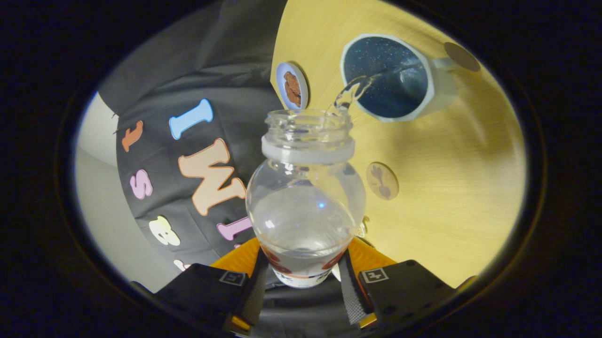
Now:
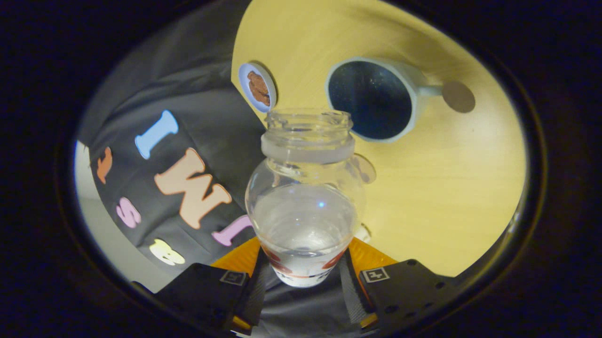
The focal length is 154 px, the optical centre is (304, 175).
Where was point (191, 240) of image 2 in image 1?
[194, 225]
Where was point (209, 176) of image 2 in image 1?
[231, 169]
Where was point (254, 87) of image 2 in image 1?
[289, 87]
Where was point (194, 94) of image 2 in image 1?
[234, 88]
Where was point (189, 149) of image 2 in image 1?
[218, 139]
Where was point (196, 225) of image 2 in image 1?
[204, 212]
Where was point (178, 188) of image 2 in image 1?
[198, 173]
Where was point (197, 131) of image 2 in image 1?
[230, 124]
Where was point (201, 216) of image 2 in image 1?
[212, 205]
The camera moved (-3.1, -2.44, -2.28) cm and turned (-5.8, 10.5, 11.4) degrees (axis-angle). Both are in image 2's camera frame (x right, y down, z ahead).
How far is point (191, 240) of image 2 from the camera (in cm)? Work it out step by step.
Match in image 1: (194, 225)
Lens distortion: too large to triangulate
Depth by eye ≈ 60.8 cm
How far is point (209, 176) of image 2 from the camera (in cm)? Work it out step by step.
Match in image 1: (231, 169)
Lens distortion: too large to triangulate
Depth by eye ≈ 64.0 cm
